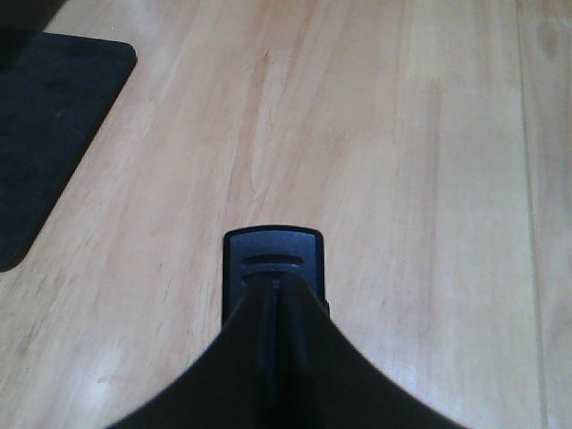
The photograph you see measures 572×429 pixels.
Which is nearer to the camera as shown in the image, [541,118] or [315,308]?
[315,308]

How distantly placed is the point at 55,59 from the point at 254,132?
0.161 m

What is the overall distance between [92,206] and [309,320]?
0.226 metres

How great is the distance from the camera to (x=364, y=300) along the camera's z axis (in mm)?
224

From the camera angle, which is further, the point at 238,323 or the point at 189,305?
the point at 189,305

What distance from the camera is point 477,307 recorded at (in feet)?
0.705

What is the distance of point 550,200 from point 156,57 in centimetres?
29.6

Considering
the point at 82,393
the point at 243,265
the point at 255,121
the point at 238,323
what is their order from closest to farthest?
1. the point at 238,323
2. the point at 243,265
3. the point at 82,393
4. the point at 255,121

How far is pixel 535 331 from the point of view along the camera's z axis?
206mm

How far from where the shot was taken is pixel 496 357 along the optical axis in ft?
0.663

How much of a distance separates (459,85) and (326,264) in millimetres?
159

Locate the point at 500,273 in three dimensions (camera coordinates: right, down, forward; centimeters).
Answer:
(11.2, 3.9, 22.2)

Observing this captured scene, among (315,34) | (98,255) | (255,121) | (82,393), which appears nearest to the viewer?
(82,393)

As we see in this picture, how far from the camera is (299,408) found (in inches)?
2.44

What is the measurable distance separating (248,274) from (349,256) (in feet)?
0.365

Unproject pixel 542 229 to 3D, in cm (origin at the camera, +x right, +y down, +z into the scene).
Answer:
(13.9, 1.7, 23.2)

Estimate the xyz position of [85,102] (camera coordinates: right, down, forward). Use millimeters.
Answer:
(-131, -65, 304)

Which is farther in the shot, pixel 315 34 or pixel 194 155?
pixel 315 34

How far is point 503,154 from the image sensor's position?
0.260 m

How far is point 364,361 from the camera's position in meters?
0.076

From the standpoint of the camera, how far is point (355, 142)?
11.04 inches

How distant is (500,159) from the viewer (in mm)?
259

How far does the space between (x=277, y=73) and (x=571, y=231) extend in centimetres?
21.2
